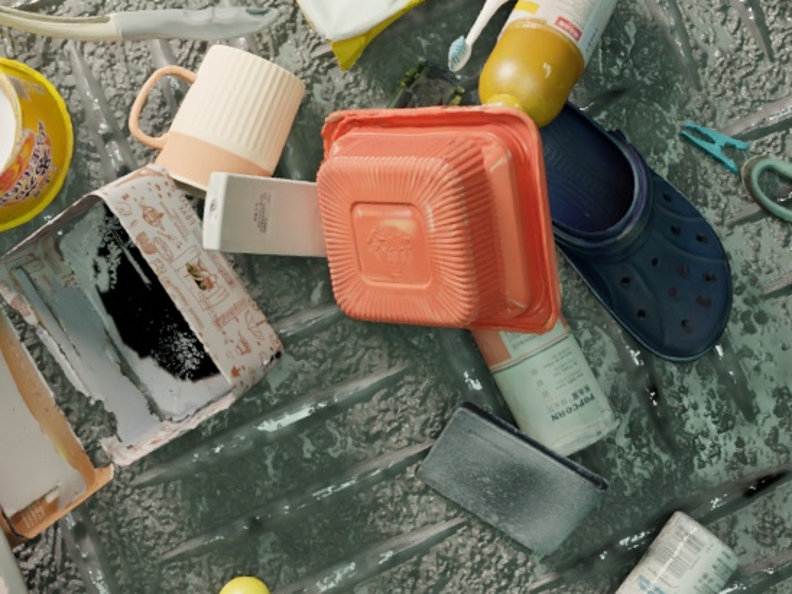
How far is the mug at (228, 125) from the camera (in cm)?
98.5
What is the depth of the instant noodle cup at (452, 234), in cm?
92.5
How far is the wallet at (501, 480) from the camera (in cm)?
96.1
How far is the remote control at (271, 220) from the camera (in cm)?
96.6
